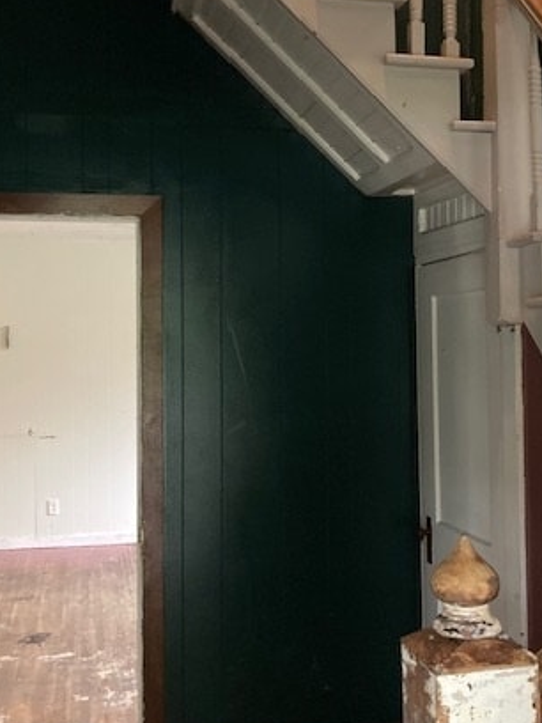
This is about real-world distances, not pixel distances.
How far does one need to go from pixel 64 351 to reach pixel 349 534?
4193 millimetres

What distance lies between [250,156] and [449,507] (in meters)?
1.46

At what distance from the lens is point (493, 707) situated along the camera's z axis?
1.06m

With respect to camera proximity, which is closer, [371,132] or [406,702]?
[406,702]

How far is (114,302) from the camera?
6.99 metres

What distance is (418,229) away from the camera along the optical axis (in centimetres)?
326

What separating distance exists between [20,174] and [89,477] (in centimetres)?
430

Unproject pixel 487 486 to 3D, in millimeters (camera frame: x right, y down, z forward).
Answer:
(714, 410, 2868)

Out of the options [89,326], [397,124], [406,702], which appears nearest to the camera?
[406,702]

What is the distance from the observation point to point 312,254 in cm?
324

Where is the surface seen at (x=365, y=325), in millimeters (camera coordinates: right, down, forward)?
(359, -138, 3287)

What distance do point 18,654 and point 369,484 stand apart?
7.47 feet

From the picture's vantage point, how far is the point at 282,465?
324cm

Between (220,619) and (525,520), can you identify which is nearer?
(525,520)

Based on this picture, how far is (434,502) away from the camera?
323 cm

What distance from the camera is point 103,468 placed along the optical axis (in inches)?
277

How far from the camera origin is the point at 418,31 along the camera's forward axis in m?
2.49

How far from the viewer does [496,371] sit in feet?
9.06

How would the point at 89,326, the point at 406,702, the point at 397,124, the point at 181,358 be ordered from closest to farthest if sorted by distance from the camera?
1. the point at 406,702
2. the point at 397,124
3. the point at 181,358
4. the point at 89,326

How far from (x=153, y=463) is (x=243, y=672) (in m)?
0.83

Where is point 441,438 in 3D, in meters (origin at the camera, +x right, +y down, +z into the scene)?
(0.62, 0.28, 3.18)

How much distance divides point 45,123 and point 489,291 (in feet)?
5.34
